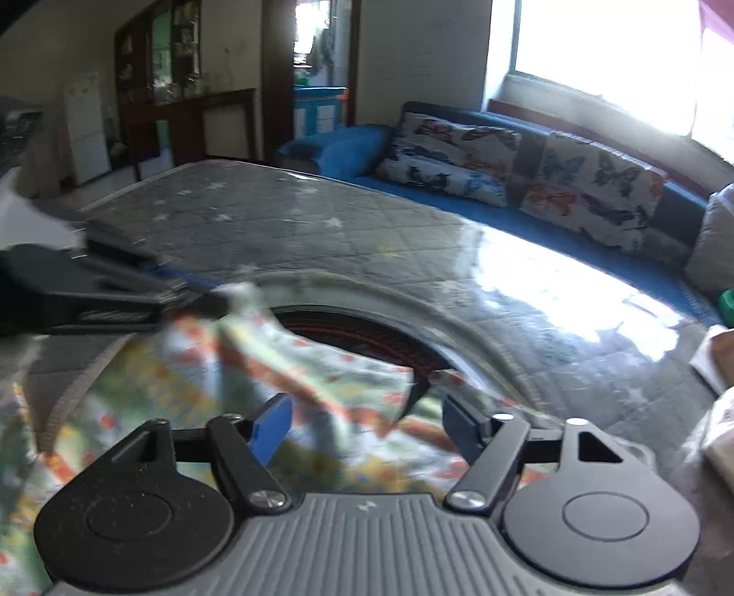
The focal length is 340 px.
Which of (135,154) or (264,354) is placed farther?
(135,154)

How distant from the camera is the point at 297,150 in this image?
1.25 metres

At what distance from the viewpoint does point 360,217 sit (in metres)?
0.38

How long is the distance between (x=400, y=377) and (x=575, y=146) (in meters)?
1.56

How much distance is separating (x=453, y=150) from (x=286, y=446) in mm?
1600

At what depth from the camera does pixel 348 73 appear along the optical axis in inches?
67.62

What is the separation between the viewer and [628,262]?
109.2 cm

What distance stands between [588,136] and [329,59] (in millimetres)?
3162

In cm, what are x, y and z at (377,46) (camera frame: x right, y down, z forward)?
(6.2, -157.6, 152.3)

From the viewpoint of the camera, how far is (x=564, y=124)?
1.42 metres

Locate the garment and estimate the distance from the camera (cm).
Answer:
(330, 372), 20.2 cm

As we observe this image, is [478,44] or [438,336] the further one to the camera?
[478,44]

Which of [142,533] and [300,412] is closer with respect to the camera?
[142,533]

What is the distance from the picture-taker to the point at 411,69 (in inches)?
59.98

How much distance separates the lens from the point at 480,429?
9.0 centimetres

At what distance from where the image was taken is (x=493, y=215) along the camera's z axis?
4.170 ft

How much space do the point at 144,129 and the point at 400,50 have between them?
9.850 feet

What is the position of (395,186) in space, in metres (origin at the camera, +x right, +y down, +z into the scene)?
(0.126, -0.565, 1.398)
